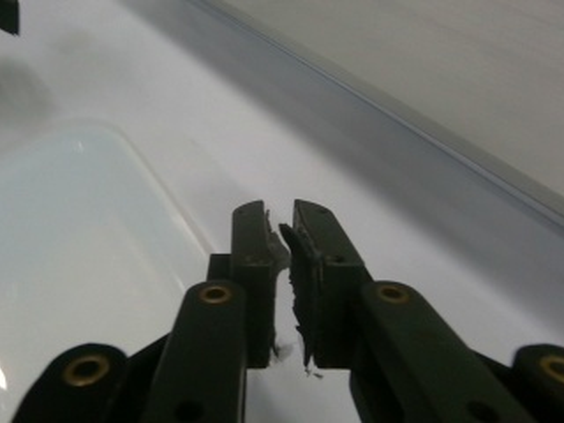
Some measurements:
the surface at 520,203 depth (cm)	19
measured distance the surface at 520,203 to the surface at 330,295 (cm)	15
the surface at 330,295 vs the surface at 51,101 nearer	surface at 330,295
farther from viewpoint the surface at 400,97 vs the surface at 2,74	surface at 2,74
